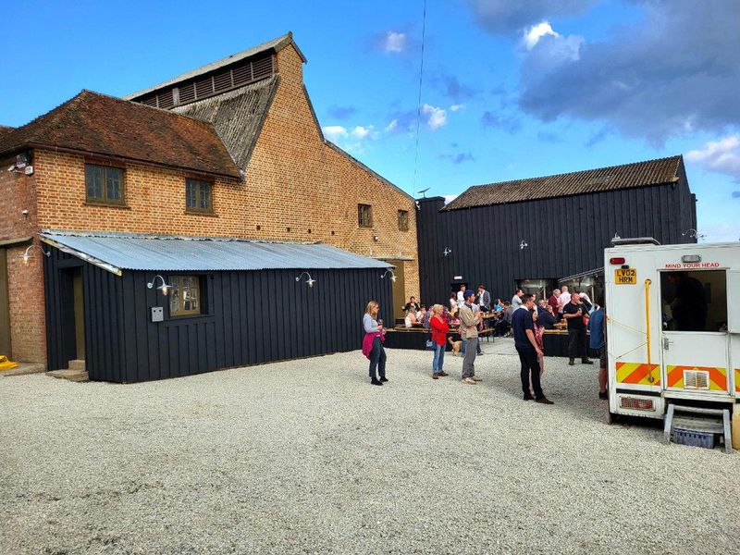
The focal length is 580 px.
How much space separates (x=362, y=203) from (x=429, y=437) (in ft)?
55.7

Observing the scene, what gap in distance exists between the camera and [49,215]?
13578 millimetres

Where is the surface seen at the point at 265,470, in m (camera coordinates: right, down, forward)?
(-1.12, 2.06, 6.23)

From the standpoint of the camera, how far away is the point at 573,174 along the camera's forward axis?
2584 centimetres

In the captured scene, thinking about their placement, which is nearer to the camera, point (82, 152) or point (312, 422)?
point (312, 422)

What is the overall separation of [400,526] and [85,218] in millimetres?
12456

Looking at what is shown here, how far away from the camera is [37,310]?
13805 mm

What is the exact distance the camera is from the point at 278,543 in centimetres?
451

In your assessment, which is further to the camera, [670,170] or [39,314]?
[670,170]

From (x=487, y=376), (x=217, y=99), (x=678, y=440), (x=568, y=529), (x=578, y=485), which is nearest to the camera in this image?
(x=568, y=529)

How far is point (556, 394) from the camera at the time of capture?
10156 millimetres

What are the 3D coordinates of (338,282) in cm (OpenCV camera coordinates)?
(-97, 15, 1766)

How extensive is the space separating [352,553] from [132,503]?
2310 mm

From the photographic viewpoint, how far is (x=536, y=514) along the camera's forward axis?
4.94 meters

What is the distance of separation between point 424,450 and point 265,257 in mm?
10551

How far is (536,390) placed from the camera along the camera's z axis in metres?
9.52

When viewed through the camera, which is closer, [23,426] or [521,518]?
[521,518]

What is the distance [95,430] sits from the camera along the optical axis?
26.7 feet

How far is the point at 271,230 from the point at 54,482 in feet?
45.7

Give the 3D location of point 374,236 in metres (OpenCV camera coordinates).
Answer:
(0.17, -1.70, 24.05)

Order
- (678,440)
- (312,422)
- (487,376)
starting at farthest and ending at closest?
(487,376), (312,422), (678,440)

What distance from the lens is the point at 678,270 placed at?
24.2ft

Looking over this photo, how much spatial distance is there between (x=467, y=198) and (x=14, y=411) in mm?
21824
